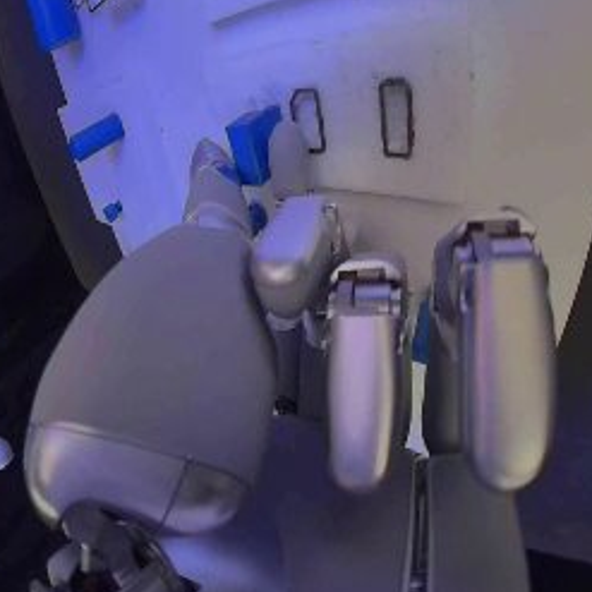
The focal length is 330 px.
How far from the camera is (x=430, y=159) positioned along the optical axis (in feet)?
0.377

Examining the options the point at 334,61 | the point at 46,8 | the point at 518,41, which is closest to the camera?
the point at 518,41

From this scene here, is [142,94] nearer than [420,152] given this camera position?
No

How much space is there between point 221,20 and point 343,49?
0.202 ft

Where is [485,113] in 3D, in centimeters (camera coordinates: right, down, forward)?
(6.9, -4.8, 9.9)

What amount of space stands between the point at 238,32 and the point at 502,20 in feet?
0.353

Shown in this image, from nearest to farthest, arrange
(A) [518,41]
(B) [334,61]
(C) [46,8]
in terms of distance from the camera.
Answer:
(A) [518,41]
(B) [334,61]
(C) [46,8]

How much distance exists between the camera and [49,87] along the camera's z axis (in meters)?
0.245

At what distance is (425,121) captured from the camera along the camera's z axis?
108 mm

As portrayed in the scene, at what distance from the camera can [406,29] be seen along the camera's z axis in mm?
94

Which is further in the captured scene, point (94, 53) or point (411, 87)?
point (94, 53)

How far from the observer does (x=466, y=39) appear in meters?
0.087

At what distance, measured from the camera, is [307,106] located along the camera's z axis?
12.6 centimetres

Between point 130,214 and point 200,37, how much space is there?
14.9 centimetres

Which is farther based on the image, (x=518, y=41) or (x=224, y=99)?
(x=224, y=99)

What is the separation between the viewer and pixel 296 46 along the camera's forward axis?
115 millimetres

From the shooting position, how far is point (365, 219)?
152mm

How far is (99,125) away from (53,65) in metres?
0.140

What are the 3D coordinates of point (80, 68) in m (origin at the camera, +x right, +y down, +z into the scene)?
(-0.170, -0.141, 0.193)

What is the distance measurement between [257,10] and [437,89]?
0.257 feet

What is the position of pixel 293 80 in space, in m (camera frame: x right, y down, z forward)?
(0.001, -0.071, 0.123)

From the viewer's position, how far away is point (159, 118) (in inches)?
6.97
